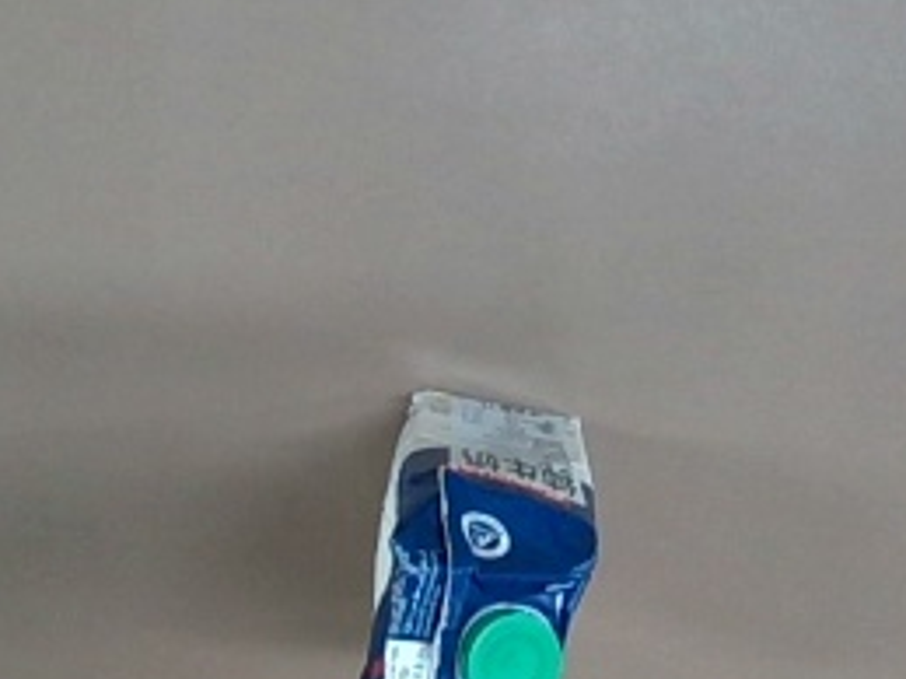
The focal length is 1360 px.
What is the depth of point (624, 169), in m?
0.593
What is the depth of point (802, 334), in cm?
60.9
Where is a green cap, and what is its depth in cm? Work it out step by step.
Pixel: (508, 649)
Edge pixels: (459, 666), (561, 666)
Span in pixels = 561 - 459 = 102 px
Actual span: about 3.1 cm
Distance = focal length * actual span / span in pixels = 1360 * 3.1 / 102 = 41.3 cm
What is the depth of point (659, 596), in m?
0.623
